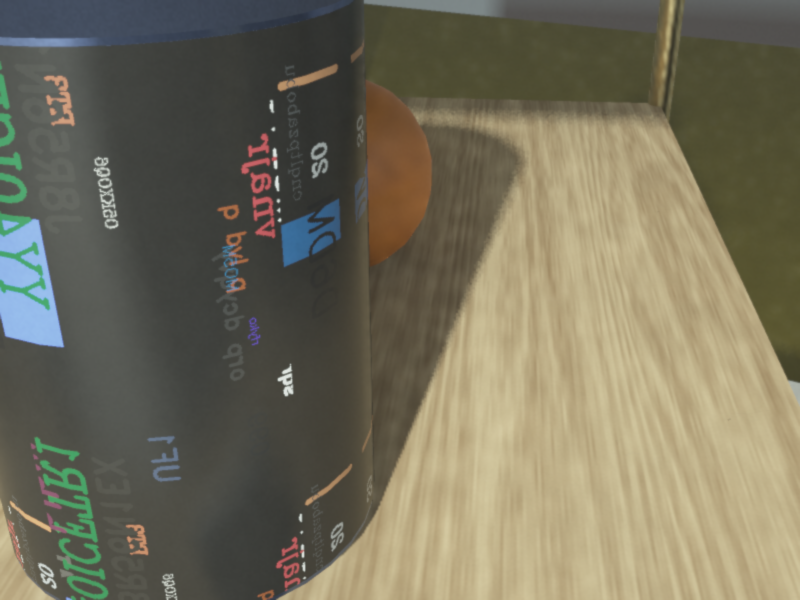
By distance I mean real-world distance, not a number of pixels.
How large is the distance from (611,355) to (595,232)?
0.081 metres

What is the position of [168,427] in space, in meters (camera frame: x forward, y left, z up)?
(0.148, 0.036, -0.020)

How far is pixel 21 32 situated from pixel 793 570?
0.537ft

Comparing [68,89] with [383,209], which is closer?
[68,89]

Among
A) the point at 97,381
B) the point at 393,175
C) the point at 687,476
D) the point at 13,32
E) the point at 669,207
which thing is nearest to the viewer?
the point at 13,32

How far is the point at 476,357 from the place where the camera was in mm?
254

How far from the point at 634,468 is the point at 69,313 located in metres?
0.129

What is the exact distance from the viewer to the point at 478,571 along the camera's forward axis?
184mm

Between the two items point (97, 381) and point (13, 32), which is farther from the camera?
point (97, 381)

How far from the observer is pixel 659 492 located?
8.06 inches

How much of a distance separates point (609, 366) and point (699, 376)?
0.89 inches

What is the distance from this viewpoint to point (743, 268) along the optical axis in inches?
95.85

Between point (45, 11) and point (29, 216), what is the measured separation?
0.092 feet

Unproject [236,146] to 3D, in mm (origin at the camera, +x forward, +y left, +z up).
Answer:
(132, 23, 21)

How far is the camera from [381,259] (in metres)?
0.288

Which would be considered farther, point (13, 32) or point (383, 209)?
point (383, 209)

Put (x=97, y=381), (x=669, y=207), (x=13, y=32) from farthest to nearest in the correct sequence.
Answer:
(x=669, y=207), (x=97, y=381), (x=13, y=32)

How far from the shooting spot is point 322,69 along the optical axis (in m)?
0.139

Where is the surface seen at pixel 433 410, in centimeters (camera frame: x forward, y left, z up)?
(23.2, -0.8, -2.7)

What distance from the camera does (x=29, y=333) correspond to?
14.2cm

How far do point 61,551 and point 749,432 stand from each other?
0.501 ft

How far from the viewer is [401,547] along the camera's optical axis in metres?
0.190

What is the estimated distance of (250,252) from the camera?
0.461 feet
